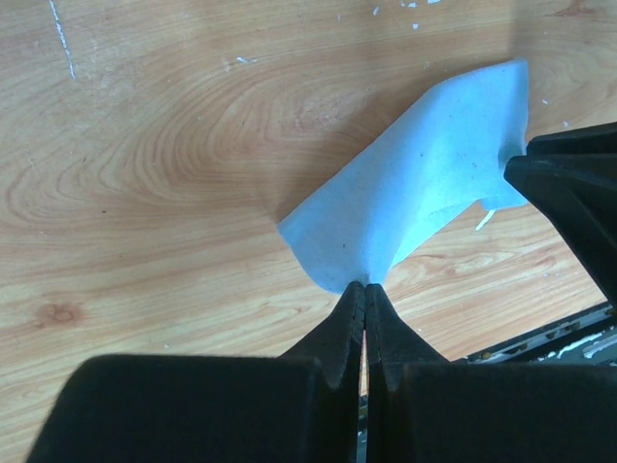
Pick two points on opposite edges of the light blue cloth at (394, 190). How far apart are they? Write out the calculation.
Real size ≈ 12.3 cm
Opposite edges: (292, 248), (527, 117)
Size in the image = √((527 - 292)² + (248 - 117)²) = 269 px
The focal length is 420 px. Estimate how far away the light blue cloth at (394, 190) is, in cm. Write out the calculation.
Depth = focal length × real size / size in the image = 420 × 12.3 / 269 = 19.2 cm
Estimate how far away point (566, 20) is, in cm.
19.2
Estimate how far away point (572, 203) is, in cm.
15.9
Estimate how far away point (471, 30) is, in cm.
17.7
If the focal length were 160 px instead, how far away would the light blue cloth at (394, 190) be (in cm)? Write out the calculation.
Depth = focal length × real size / size in the image = 160 × 12.3 / 269 = 7.3 cm
